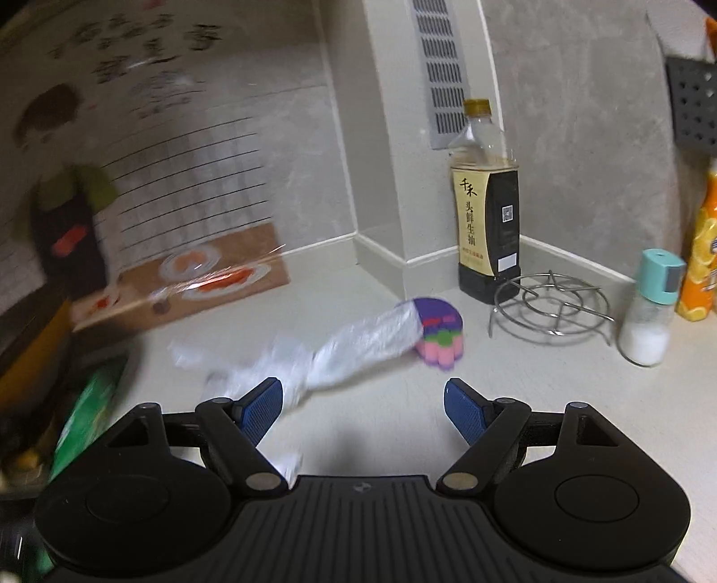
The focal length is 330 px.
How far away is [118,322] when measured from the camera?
1.678 ft

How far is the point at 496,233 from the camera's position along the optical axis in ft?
1.28

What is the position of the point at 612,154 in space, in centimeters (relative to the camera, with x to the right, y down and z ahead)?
(29.5, -17.7, 28.4)

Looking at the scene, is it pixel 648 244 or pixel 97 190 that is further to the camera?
pixel 97 190

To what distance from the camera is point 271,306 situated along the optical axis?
542 mm

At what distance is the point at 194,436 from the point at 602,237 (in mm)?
458

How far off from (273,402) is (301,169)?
0.52 m

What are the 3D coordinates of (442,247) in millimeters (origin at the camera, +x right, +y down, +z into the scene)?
(117, -83, 480)

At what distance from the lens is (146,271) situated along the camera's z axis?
514mm

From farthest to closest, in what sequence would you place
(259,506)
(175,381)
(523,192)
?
(523,192) → (175,381) → (259,506)

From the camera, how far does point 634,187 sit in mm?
274

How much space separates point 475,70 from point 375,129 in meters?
0.18

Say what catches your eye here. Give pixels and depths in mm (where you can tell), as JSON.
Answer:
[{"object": "wire trivet", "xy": [551, 309]}, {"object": "orange bottle", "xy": [699, 264]}, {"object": "salt shaker", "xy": [650, 314], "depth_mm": 247}, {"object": "crumpled clear plastic bag", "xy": [340, 350]}, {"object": "soy sauce bottle", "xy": [488, 211], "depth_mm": 378}]

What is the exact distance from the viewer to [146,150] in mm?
437

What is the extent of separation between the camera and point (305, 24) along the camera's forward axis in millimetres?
437

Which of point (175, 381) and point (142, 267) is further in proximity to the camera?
point (142, 267)

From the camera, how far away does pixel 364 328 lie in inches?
12.19

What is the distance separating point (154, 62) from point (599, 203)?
0.71 metres
